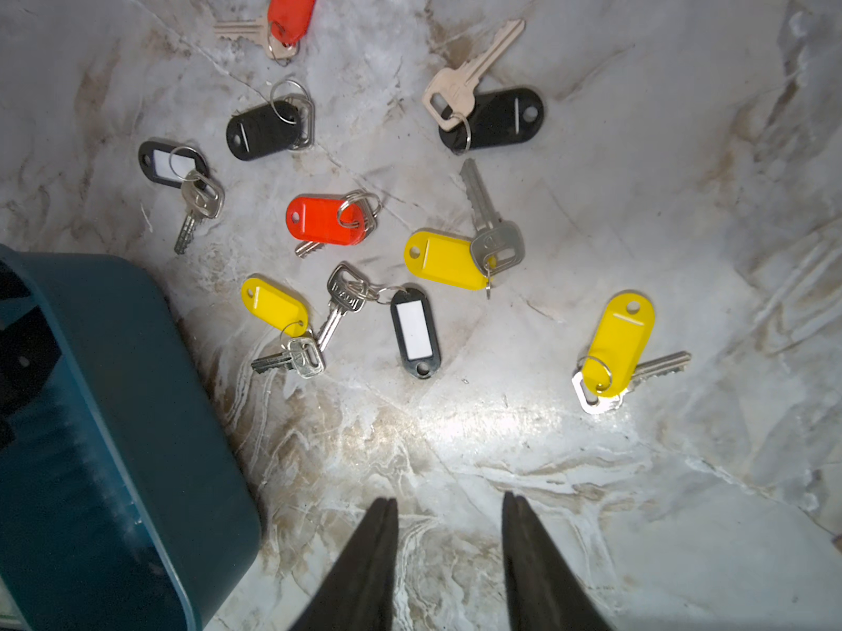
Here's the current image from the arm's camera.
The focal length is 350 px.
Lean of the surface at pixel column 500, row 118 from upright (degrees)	86
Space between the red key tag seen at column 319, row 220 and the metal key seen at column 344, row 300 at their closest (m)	0.010
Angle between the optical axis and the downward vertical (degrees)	23
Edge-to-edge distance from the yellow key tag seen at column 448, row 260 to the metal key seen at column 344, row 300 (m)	0.027
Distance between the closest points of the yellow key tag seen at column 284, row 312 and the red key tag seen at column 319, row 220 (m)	0.032
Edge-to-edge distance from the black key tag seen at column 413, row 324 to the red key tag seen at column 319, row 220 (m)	0.033
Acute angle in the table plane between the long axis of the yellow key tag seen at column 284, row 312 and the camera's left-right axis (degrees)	23
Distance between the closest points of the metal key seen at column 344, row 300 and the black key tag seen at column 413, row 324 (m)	0.017
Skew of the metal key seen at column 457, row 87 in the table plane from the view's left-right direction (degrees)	41
